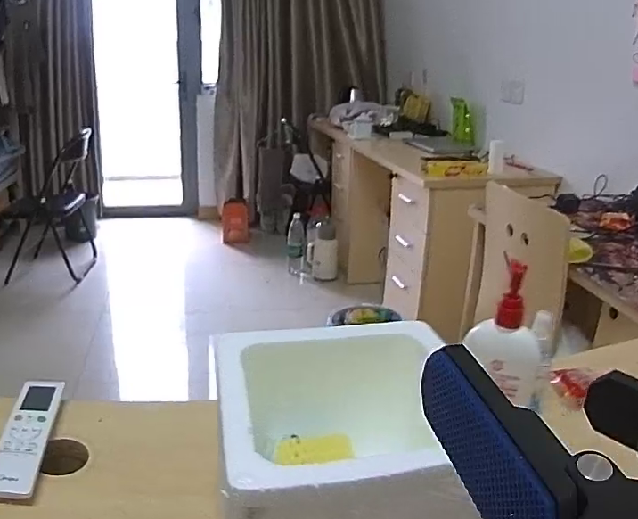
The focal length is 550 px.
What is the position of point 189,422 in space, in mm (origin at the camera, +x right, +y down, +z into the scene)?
(-130, 175, 554)

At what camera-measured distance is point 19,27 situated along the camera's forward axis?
2.742 meters

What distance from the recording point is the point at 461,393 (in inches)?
4.02

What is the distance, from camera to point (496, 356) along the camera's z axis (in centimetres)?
47.4

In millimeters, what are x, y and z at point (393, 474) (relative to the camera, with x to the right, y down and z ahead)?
(44, 114, 276)

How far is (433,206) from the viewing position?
69.99 inches

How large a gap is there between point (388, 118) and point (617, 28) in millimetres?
1505

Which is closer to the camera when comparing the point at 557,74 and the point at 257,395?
the point at 257,395

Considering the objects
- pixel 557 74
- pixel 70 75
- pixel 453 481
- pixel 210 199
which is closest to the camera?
pixel 453 481

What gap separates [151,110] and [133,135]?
0.723 feet

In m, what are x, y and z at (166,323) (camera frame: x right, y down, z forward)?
(-0.647, 0.282, 2.292)

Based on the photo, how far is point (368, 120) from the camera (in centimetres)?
277.4

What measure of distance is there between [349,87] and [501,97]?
1508 millimetres

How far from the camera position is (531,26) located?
190.3 centimetres

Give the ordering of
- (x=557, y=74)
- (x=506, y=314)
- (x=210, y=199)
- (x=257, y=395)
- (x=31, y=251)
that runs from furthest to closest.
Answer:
(x=210, y=199), (x=31, y=251), (x=557, y=74), (x=506, y=314), (x=257, y=395)

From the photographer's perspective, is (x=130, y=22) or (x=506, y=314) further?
(x=130, y=22)

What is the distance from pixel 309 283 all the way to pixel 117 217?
165.2 centimetres

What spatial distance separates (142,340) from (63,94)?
1.994 meters

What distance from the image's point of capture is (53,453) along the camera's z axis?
0.469 metres

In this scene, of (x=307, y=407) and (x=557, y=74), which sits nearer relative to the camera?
(x=307, y=407)

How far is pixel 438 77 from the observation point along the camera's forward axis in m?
2.789

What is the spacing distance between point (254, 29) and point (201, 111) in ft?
2.236

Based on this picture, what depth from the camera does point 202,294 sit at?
101.52 inches
